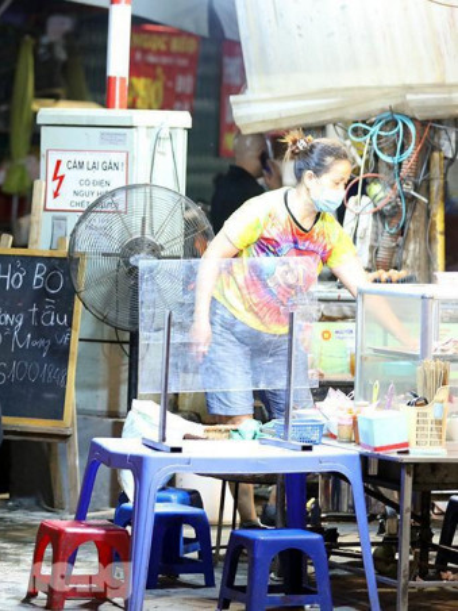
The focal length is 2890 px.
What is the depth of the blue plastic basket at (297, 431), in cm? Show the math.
Opposite edges: (262, 426), (324, 432)
Actual size: about 24.7 cm
Size in the image = sqrt((324 - 262)^2 + (432 - 426)^2) = 62 px
Depth = focal length * actual size / size in the image = 2890 * 24.7 / 62 = 1151.3 cm
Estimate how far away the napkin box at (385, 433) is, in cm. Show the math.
Opposite edges: (357, 430), (409, 430)
Actual size: about 20.3 cm
Size in the image = 409 - 357 = 52 px
Depth = focal length * actual size / size in the image = 2890 * 20.3 / 52 = 1128.2 cm
